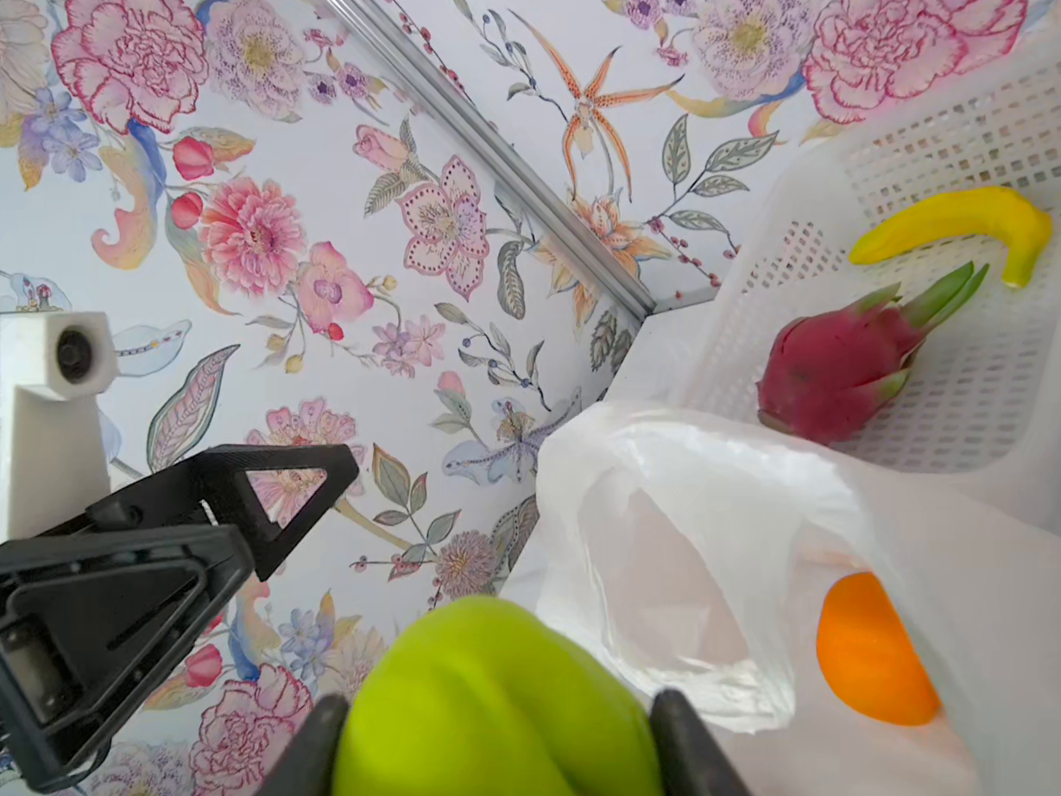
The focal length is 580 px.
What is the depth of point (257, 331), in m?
0.682
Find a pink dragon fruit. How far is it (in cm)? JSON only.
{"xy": [837, 367], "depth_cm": 41.6}
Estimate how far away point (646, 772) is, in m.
0.078
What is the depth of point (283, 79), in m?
0.702
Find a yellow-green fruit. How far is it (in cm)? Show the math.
Location: (498, 784)
Edge pixels: (335, 769), (657, 769)
Size in the image = 657 - 335 = 322 px
Physical size ≈ 4.4 cm
Depth = focal length * physical size / size in the image = 580 * 4.4 / 322 = 7.9 cm
